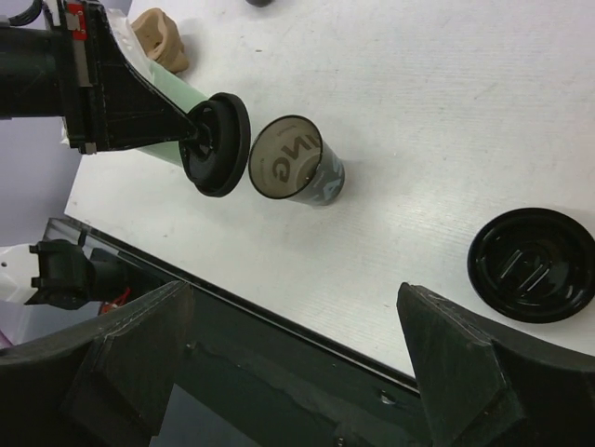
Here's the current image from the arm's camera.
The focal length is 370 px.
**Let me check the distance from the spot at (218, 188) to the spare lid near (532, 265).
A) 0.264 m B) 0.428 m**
A) 0.264 m

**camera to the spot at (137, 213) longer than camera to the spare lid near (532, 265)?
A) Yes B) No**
A) Yes

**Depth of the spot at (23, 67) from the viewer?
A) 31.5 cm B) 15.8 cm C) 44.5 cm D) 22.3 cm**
D) 22.3 cm

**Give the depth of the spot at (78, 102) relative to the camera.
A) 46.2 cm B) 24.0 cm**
B) 24.0 cm

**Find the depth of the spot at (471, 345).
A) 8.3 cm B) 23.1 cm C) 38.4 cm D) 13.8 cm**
A) 8.3 cm

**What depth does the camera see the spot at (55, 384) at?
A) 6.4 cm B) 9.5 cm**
A) 6.4 cm

